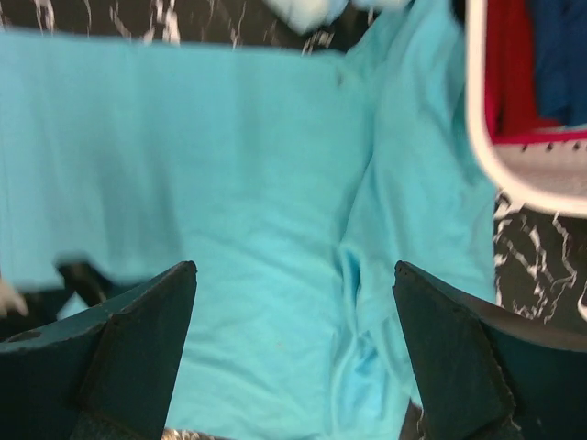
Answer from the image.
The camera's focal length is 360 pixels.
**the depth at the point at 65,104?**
That's 0.38m.

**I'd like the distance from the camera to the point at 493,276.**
About 0.34m from the camera.

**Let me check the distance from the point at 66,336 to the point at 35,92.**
Just about 0.42m.

